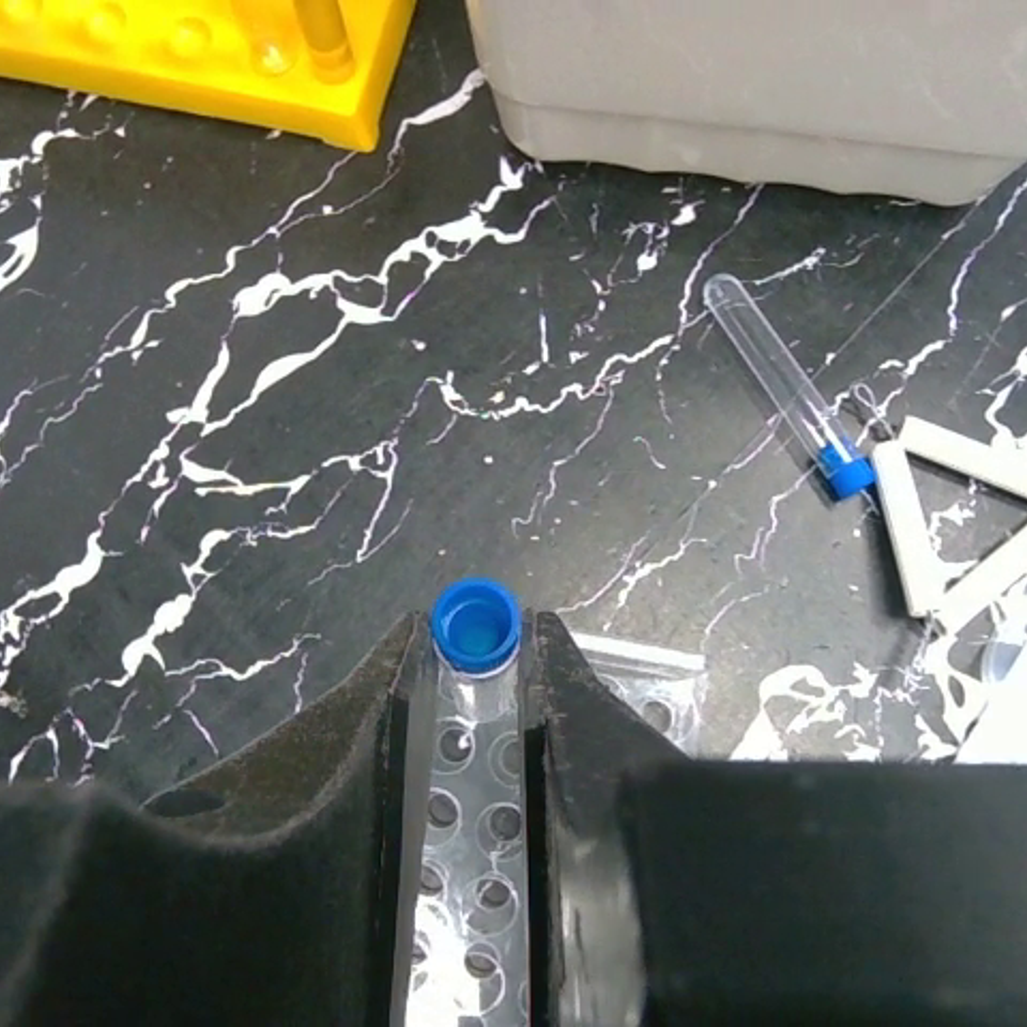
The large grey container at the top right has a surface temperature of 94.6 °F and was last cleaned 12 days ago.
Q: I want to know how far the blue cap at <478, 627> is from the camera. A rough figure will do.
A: 13 cm
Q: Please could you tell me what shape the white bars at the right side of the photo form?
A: They form a triangle.
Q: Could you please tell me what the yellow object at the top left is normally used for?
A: It is normally used for holding tubes upright.
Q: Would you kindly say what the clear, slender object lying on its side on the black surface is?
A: It is a plastic test tube with a cap.
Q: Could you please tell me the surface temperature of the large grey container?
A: 94.6 °F
